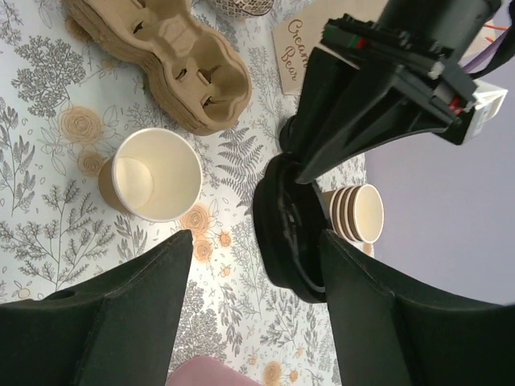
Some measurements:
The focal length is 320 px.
In image terms, is the brown pulp cup tray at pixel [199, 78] left of the end effector? Reply YES or NO.
YES
how far ahead along the gripper direction is the brown pulp cup tray
Reply in plain English.
About 28 cm along the axis.
